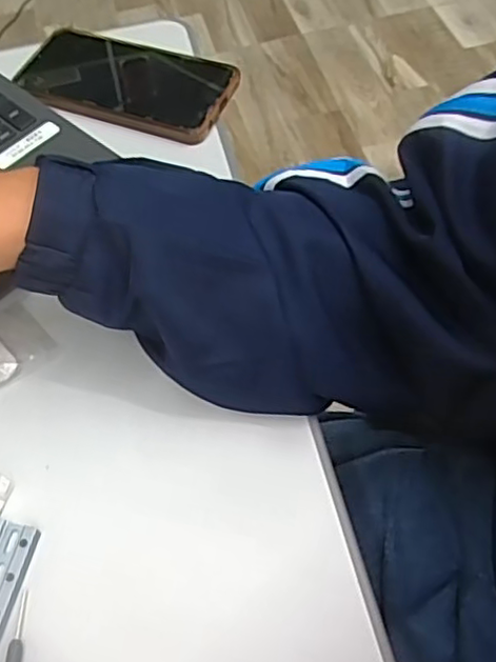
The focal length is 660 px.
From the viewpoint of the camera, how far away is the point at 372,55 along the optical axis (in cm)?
143.6

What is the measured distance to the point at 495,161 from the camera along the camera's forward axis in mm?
311

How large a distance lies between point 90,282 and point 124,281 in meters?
0.017

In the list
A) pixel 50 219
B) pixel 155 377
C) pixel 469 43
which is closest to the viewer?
pixel 50 219

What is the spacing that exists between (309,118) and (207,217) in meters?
1.108

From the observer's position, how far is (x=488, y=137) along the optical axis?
326mm

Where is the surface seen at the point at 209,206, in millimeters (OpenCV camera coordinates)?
(-20, -57, 303)

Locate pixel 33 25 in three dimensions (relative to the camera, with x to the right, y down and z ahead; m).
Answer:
(-0.529, -0.740, 1.535)

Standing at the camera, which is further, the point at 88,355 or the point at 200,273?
the point at 88,355

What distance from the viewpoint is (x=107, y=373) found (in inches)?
13.86

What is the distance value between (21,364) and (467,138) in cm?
24.8

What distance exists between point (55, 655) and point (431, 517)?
10.81 inches

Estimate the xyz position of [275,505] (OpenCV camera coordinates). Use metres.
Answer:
(0.010, 0.082, 0.316)

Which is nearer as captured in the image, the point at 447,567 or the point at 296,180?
the point at 296,180

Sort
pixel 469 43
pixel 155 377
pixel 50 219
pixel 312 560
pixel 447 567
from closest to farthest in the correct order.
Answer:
pixel 50 219 < pixel 312 560 < pixel 155 377 < pixel 447 567 < pixel 469 43

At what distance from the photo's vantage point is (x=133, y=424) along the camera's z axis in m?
0.339

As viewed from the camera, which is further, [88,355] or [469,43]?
[469,43]

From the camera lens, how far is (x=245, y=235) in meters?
0.300

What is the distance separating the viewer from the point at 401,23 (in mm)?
1509

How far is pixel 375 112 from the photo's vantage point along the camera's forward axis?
134.6 cm

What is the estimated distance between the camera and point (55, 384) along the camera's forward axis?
346mm

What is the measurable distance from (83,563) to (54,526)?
0.92 inches

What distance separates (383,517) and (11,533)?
0.264 m
